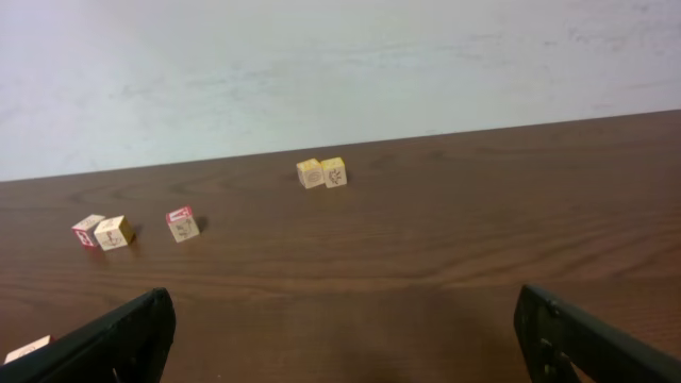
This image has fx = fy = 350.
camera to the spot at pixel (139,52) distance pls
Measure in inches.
21.8 inches from the camera.
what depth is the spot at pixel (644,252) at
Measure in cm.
It's 30.8 centimetres away.
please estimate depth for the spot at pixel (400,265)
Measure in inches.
Around 13.4 inches.
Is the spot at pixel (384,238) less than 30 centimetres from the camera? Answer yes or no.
No
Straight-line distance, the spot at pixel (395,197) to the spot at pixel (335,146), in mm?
My estimate is 201 millimetres.
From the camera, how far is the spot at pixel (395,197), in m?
Roughly 0.447 metres.
